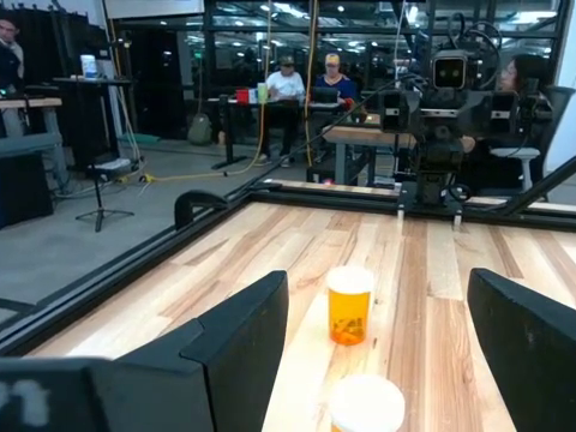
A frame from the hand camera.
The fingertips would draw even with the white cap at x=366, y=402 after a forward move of 8.3 cm.
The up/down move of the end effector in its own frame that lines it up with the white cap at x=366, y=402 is 12.5 cm down.
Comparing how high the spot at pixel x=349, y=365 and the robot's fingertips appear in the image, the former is lower.
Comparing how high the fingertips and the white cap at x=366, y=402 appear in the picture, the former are higher.
